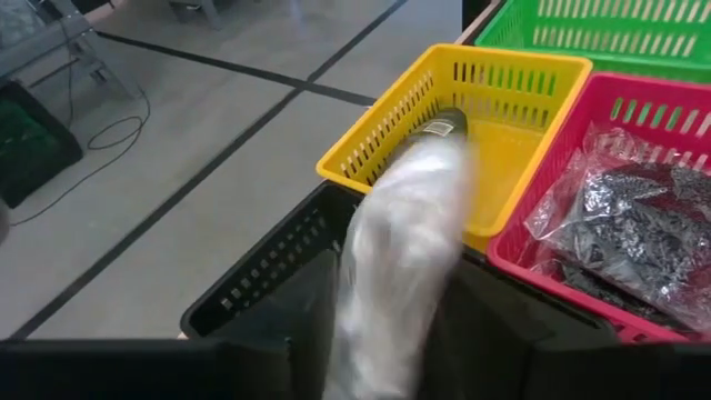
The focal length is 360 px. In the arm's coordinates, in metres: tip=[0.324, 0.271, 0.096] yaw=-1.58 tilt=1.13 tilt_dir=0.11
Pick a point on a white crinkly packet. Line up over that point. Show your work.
White crinkly packet: at (406, 256)
Spot straight below the gripper: (391, 266)
Gap right in the picture ≈ 0.007 m
Gap up in the picture ≈ -0.011 m (measured parallel to the ground, though from here the point appears above the landing spot)
Picture right, in the arm's axes = (cos(yaw), sin(yaw)) = (cos(-1.58), sin(-1.58)) = (-0.009, -1.000)
Picture up, in the arm's axes = (-sin(yaw), cos(yaw)) = (1.000, -0.009)
Move = gap right × picture right + gap up × picture up = 0.007 × (-0.009, -1.000) + (-0.011) × (1.000, -0.009) = (-0.011, -0.007) m
Target = tip + move = (0.324, 0.271) + (-0.011, -0.007) = (0.313, 0.264) m
Distance to move = √((-0.011)² + (-0.007)²) = 0.013 m
Lined up before the move (within 0.02 m)? 0.013 < 0.02, so yes
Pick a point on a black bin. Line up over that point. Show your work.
Black bin: at (267, 272)
Spot straight below the gripper: (391, 266)
Gap right in the picture ≈ -0.078 m
Gap up in the picture ≈ 0.049 m
Picture right, in the arm's axes = (cos(yaw), sin(yaw)) = (cos(-1.58), sin(-1.58)) = (-0.009, -1.000)
Picture up, in the arm's axes = (-sin(yaw), cos(yaw)) = (1.000, -0.009)
Move = gap right × picture right + gap up × picture up = -0.078 × (-0.009, -1.000) + 0.049 × (1.000, -0.009) = (0.050, 0.078) m
Target = tip + move = (0.324, 0.271) + (0.050, 0.078) = (0.374, 0.349) m
Distance to move = √(0.050² + 0.078²) = 0.093 m
Lined up before the move (within 0.02 m)? 0.093 ≥ 0.02, so no
